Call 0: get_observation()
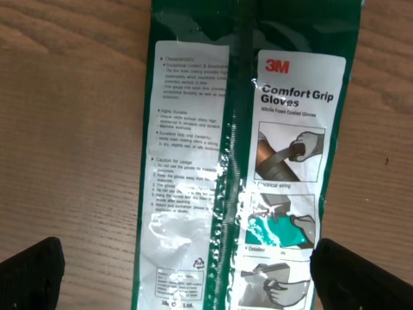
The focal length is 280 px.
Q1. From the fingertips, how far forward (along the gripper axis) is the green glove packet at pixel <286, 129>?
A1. Approximately 10.5 cm.

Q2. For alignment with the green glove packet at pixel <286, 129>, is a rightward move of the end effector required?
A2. yes

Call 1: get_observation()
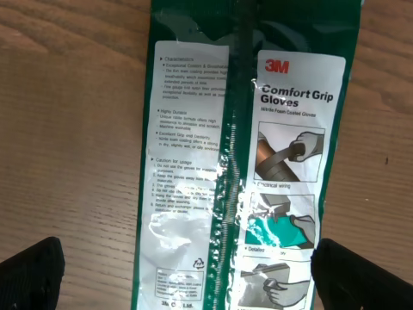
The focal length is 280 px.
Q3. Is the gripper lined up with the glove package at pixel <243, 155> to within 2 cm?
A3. no

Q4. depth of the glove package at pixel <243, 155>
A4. Somewhere near 18.6 cm.

